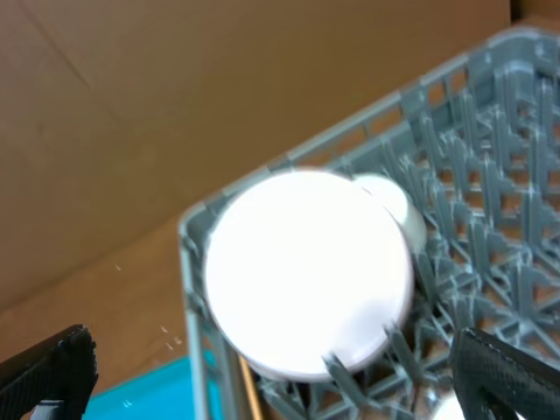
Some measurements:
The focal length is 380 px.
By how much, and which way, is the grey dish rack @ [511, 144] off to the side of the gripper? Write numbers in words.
Twenty-seven centimetres to the right
